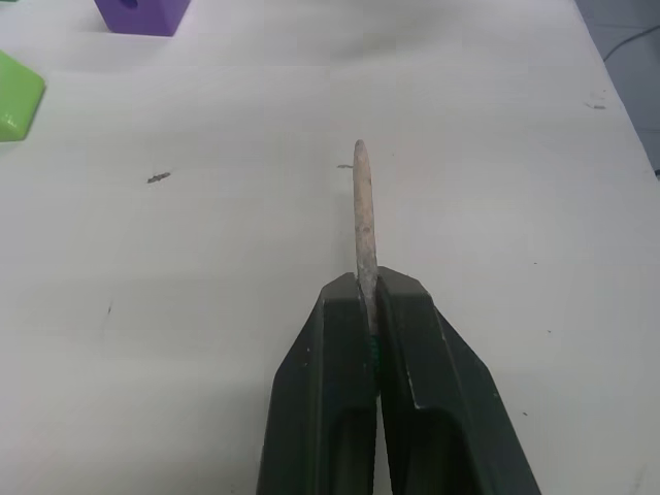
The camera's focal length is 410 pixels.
Q1. Tell me how far it is between the surface at 617,103 and the surface at 138,320.
A1. The distance from the surface at 617,103 to the surface at 138,320 is 179mm.

Q2. How far off is the surface at 464,312 from whoever took this picture?
A2. The surface at 464,312 sits 108mm from the camera.

Q3. Of the surface at 138,320 and the surface at 617,103, which sits deeper in the scene?
A3. Of the surface at 138,320 and the surface at 617,103, the one farther from the camera is the surface at 617,103.

Q4. Along the viewing direction, how far away is the surface at 169,455?
A4. The camera is separated from the surface at 169,455 by 93mm.

Q5. What's the depth to the surface at 430,146?
A5. In camera coordinates, the surface at 430,146 has a depth of 138mm.

